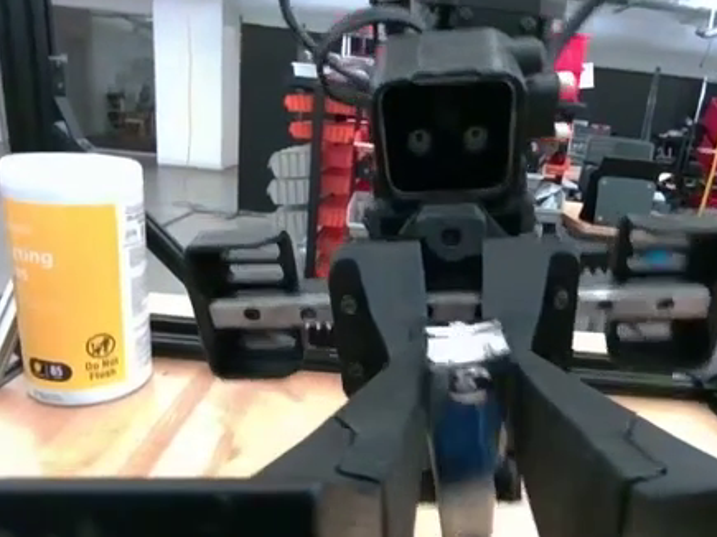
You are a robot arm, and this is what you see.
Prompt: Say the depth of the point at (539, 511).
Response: 0.082m

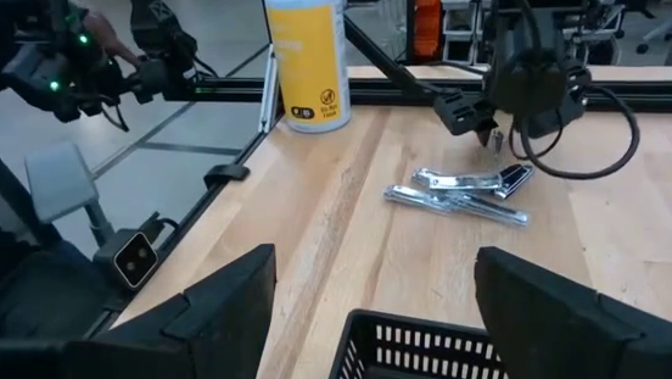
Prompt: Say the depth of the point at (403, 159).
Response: 0.523m

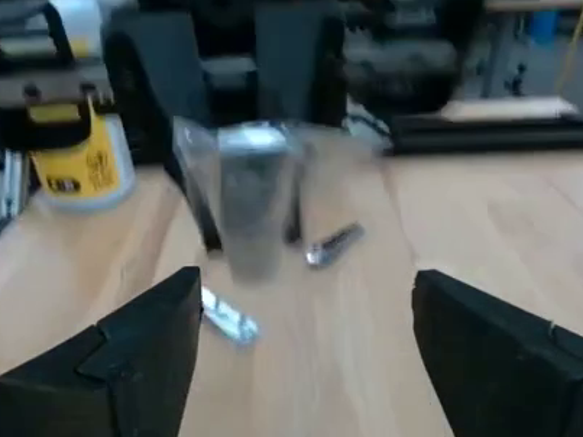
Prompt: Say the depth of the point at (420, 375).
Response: 0.321m

